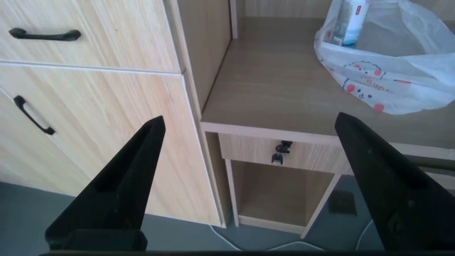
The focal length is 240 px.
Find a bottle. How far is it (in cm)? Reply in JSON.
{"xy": [348, 22], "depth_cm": 46.3}
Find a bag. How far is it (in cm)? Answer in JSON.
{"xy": [395, 72], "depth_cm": 41.5}
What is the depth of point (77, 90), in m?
0.472
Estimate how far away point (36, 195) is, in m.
1.196
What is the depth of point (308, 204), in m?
0.884
